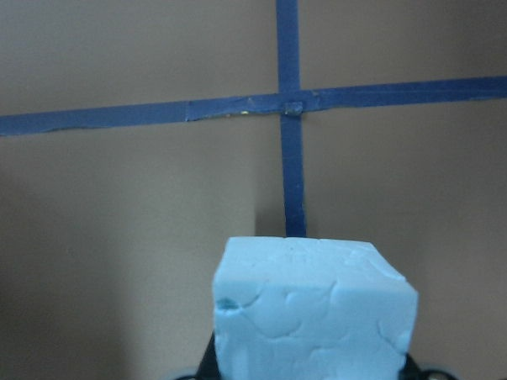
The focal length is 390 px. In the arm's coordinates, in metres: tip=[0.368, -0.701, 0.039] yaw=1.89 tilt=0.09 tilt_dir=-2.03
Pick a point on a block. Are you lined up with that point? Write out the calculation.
Block: at (314, 314)
Where the gripper would land: (299, 312)
Gap right in the image ≈ 0.005 m
Gap up in the image ≈ 0.029 m
Image right, in the arm's axes = (cos(yaw), sin(yaw)) = (cos(1.89), sin(1.89)) = (-0.314, 0.949)
Image up, in the arm's axes = (-sin(yaw), cos(yaw)) = (-0.949, -0.314)
Move = gap right × image right + gap up × image up = 0.005 × (-0.314, 0.949) + 0.029 × (-0.949, -0.314) = (-0.029, -0.004) m
Goal = tip + move = (0.368, -0.701) + (-0.029, -0.004) = (0.339, -0.705) m
Length of the move = √((-0.029)² + (-0.004)²) = 0.029 m
Lined up (within 0.02 m)? 0.029 ≥ 0.02, so no
